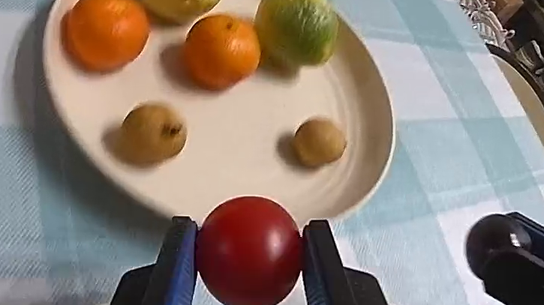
Which direction, right or left, is a sideways-moving arm going if it passes over the brown fruit at 151,138 before the red tomato at 247,246?
A: right
B: left
Answer:
A
Moving your eyes upward from the bottom of the picture, which do you hit first: the red tomato at 247,246 or the brown fruit at 151,138?
A: the red tomato
B: the brown fruit
Answer:
A
Imagine showing someone this image flipped left-to-right; which object would they see farther left, the brown fruit at 151,138 or the red tomato at 247,246?
A: the brown fruit
B: the red tomato
Answer:
B
If the brown fruit at 151,138 and the red tomato at 247,246 swapped places, would the brown fruit at 151,138 look bigger to the camera afterward?
A: no
B: yes
Answer:
B
If the two objects were actually the same size, which would look smaller in the image, the red tomato at 247,246 or the brown fruit at 151,138?
A: the brown fruit
B: the red tomato
Answer:
A
